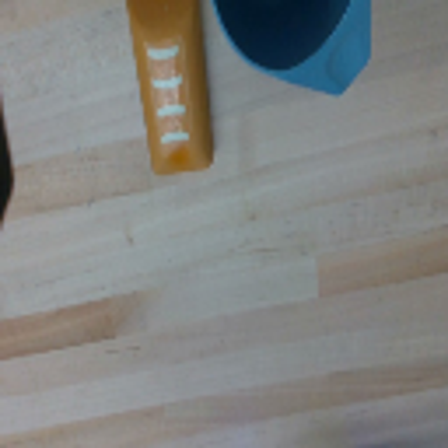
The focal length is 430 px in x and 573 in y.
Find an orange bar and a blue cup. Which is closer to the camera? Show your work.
Orange bar: at (173, 96), depth ~ 30.6 cm
Blue cup: at (299, 40), depth ~ 23.9 cm
Compare the depths: 23.9 < 30.6
Closer: blue cup
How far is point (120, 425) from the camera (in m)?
0.455
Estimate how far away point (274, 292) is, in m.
0.393
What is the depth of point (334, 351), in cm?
41.6
